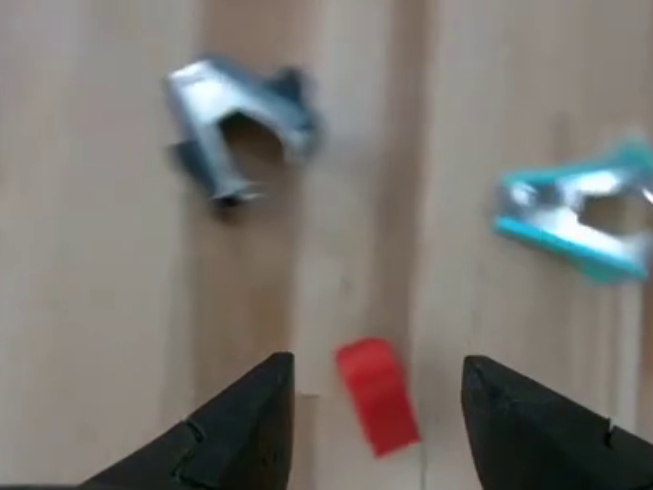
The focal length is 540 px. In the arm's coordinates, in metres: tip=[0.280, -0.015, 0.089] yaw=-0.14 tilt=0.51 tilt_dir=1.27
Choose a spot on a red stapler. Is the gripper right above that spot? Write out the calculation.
Red stapler: pixel (375, 395)
Going straight down, the gripper lands at: (345, 386)
Error right in the picture: about 0.010 m
Error up in the picture: about -0.004 m
Picture right, in the arm's axes = (cos(yaw), sin(yaw)) = (cos(-0.14), sin(-0.14)) = (0.990, -0.140)
Picture up, in the arm's axes = (-sin(yaw), cos(yaw)) = (0.140, 0.990)
Move = error right * picture right + error up * picture up = 0.010 * (0.990, -0.140) + (-0.004) * (0.140, 0.990) = (0.009, -0.005) m
New position = tip + move = (0.280, -0.015) + (0.009, -0.005) = (0.289, -0.020) m
Distance to move = sqrt(0.009^2 + (-0.005)^2) = 0.010 m
Lined up (within 0.02 m)? 0.010 < 0.02, so yes
